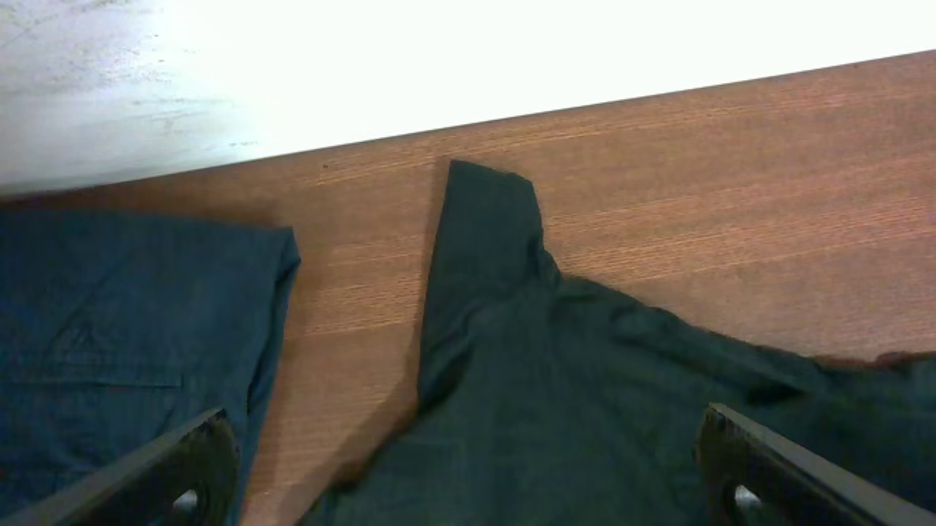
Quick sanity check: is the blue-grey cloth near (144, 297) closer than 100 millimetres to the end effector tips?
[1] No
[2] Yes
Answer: [1]
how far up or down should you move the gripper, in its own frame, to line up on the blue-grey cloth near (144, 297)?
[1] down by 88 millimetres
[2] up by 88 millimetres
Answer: [1]
